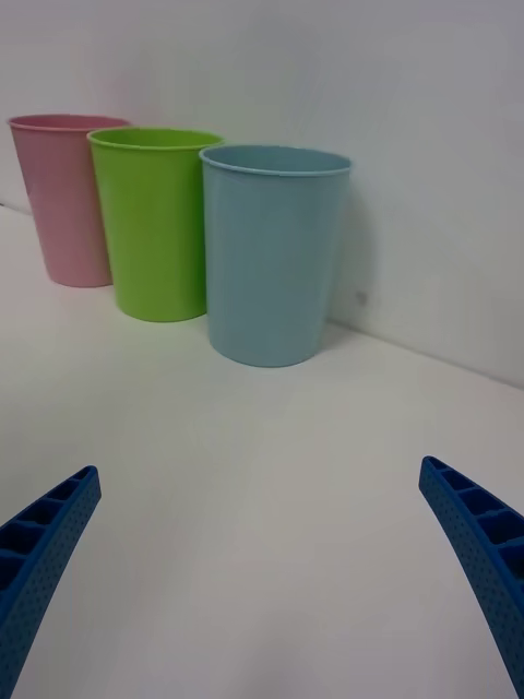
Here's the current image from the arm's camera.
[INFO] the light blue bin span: 266mm
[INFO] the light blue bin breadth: 142mm
